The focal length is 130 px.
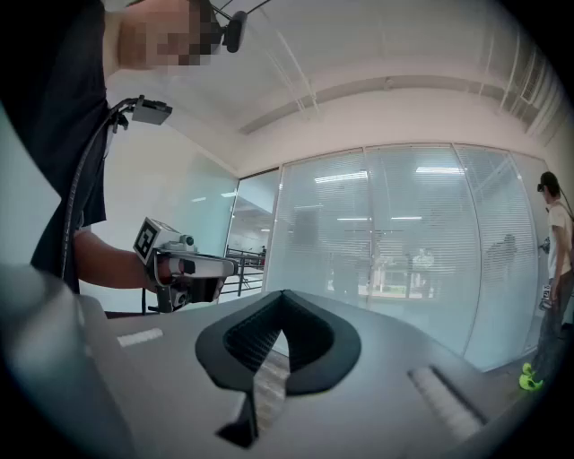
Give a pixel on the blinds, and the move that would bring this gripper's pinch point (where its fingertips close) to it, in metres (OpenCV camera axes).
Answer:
[404, 224], offset (1.030, -0.059, 0.841)

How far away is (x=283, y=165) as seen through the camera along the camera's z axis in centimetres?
183.8

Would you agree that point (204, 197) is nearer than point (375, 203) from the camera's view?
No

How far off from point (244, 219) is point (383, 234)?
183.7 cm

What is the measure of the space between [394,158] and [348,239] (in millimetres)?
1008

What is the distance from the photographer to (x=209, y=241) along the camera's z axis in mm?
1840

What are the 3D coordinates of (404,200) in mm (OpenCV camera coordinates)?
(1078, -226, 988)

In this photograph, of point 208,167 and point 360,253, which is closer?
point 360,253

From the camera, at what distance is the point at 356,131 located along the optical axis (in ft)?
4.535

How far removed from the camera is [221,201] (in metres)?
2.036

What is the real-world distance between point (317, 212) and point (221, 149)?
209.5 cm

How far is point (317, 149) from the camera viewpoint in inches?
63.06

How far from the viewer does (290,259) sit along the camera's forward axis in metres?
1.422

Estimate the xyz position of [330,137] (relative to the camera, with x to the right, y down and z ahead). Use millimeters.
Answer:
(594, -1148, 1545)

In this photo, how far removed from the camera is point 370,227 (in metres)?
1.089

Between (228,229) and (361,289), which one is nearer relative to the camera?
(361,289)

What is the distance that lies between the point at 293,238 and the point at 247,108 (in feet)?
7.901

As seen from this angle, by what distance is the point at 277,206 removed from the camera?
168.9 cm
